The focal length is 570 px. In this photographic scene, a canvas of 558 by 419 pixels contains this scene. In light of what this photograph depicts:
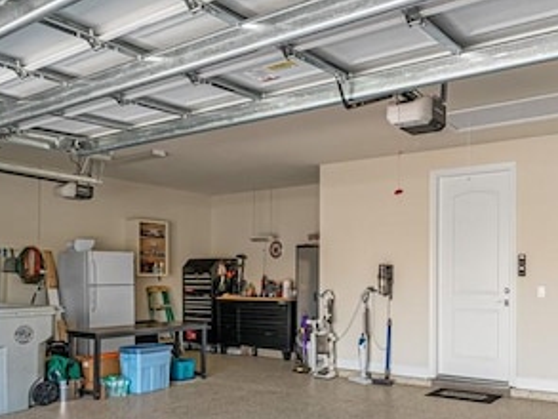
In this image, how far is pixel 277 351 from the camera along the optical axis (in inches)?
346

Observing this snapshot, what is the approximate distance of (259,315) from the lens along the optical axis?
8817 mm

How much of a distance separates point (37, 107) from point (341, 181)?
3.96 meters

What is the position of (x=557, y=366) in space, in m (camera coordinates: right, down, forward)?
(2.86, 1.61, 5.38)

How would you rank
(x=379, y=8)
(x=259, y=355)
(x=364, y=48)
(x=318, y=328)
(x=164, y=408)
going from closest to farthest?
(x=379, y=8) → (x=364, y=48) → (x=164, y=408) → (x=318, y=328) → (x=259, y=355)

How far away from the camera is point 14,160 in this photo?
7.11 metres

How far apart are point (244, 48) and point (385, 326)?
4650mm

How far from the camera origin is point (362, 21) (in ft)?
8.48

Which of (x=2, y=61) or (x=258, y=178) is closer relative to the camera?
(x=2, y=61)

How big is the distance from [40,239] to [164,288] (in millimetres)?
2153

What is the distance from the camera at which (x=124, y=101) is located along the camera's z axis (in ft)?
13.4

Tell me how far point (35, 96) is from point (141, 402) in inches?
124

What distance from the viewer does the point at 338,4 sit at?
252cm

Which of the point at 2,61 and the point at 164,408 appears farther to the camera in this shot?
the point at 164,408

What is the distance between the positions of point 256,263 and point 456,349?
14.1 feet

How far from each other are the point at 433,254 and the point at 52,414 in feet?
14.0

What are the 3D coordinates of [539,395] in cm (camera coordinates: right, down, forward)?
(272, 193, 543)

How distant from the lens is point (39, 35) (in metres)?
3.25

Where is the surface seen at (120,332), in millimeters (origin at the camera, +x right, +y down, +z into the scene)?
(-1694, 1367, 6327)

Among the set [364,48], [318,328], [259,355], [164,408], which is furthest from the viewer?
[259,355]

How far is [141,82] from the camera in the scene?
3.47m

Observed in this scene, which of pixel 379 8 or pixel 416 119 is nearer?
pixel 379 8

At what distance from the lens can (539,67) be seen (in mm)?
3694
